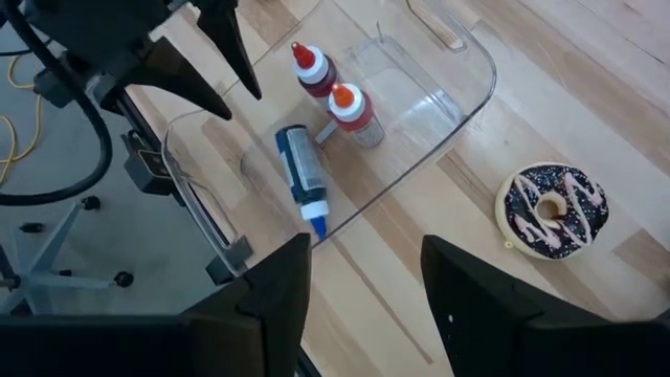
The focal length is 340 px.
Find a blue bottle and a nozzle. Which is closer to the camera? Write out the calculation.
Blue bottle: pixel (298, 157), depth ≈ 34.5 cm
Nozzle: pixel (304, 53), depth ≈ 27.1 cm
Compare the depths: 27.1 < 34.5
Closer: nozzle
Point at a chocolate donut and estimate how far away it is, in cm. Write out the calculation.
Pixel: (555, 237)
Opposite edges: (523, 251), (576, 169)
Apparent size = sqrt((576 - 523)^2 + (251 - 169)^2) = 98 px
Actual size ≈ 8.0 cm
Distance = focal length * actual size / apparent size = 340 * 8.0 / 98 = 27.8 cm
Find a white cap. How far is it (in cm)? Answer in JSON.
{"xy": [315, 209], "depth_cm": 33.9}
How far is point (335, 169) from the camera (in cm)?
37.1
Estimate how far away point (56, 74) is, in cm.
20.7
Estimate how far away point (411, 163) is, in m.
0.349
